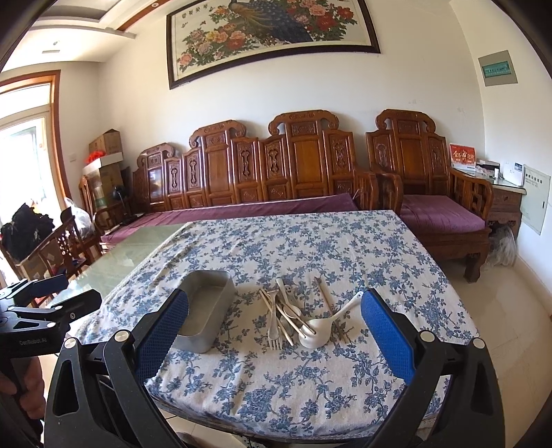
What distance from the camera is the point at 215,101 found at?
4.787 feet

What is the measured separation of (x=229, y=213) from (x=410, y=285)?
1217 millimetres

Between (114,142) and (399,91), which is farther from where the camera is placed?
(114,142)

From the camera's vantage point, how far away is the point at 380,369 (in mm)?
259

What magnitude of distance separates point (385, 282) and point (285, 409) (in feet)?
1.176

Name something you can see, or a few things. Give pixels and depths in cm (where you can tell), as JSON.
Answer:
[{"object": "fork", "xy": [274, 331], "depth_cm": 37.4}, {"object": "white ceramic spoon", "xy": [321, 327], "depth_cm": 33.9}, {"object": "empty rectangular metal tin", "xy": [206, 310]}, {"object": "blue-flowered tablecloth", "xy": [311, 248], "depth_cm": 64.6}]

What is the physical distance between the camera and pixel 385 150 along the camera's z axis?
51.36 inches

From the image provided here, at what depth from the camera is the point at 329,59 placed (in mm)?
1158

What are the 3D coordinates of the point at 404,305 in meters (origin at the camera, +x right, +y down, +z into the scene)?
(0.273, 0.154, 0.369)

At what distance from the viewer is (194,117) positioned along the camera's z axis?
154.4 cm

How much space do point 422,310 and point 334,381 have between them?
0.238m

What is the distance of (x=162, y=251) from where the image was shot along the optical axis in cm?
76.1

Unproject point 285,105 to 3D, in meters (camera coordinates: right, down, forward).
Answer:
(0.083, -0.954, 1.393)

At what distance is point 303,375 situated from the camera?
0.281 meters

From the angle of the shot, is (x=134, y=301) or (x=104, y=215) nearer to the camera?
(x=134, y=301)

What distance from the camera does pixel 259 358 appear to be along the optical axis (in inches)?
12.72

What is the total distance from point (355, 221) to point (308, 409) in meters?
0.684

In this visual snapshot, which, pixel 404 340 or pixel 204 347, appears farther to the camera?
pixel 204 347
